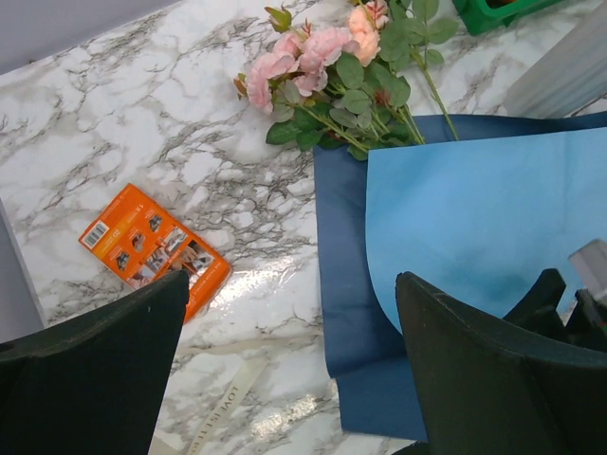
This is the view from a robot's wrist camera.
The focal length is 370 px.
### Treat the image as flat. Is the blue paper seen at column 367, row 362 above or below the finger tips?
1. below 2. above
1

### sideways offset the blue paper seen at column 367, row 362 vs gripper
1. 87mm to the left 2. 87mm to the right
2

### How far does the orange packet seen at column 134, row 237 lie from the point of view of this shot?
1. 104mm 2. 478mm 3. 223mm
2

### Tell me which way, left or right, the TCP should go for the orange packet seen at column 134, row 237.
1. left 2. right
1

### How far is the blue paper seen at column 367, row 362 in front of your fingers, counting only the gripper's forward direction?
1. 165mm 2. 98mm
2

